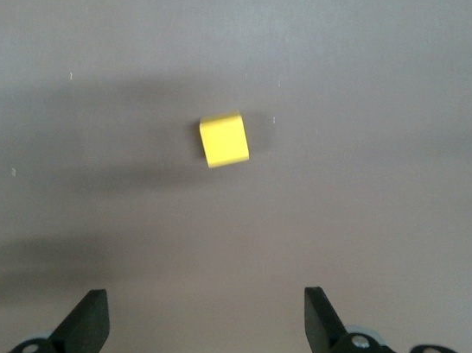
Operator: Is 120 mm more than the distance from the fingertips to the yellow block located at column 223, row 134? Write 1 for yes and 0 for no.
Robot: 0
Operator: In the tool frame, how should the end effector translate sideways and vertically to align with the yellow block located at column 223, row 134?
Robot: right 7 mm, then up 77 mm
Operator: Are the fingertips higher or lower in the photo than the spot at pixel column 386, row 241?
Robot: lower
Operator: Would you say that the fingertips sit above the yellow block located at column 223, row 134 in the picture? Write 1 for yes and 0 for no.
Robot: 0
